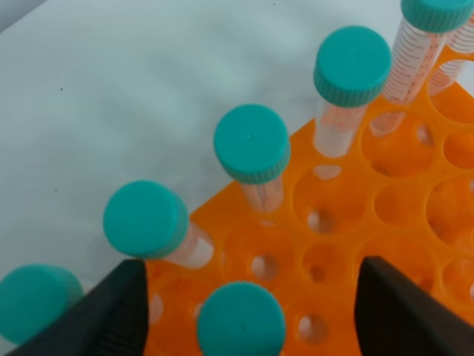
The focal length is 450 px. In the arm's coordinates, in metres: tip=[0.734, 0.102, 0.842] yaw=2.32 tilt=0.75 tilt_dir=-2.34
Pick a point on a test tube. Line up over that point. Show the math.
Test tube: pixel (241, 321)
Where the gripper would land: (253, 290)
Offset right in the picture ~ -0.003 m
Offset up in the picture ~ -0.009 m
Picture right, in the arm's axes = (cos(yaw), sin(yaw)) = (cos(2.32), sin(2.32)) = (-0.681, 0.732)
Picture up, in the arm's axes = (-sin(yaw), cos(yaw)) = (-0.732, -0.681)
Move = offset right * picture right + offset up * picture up = -0.003 * (-0.681, 0.732) + (-0.009) * (-0.732, -0.681) = (0.009, 0.004) m
Goal = tip + move = (0.734, 0.102) + (0.009, 0.004) = (0.743, 0.106) m
Distance to move = sqrt(0.009**2 + 0.004**2) = 0.010 m
Lined up before moving (within 0.02 m)? 0.010 < 0.02, so yes
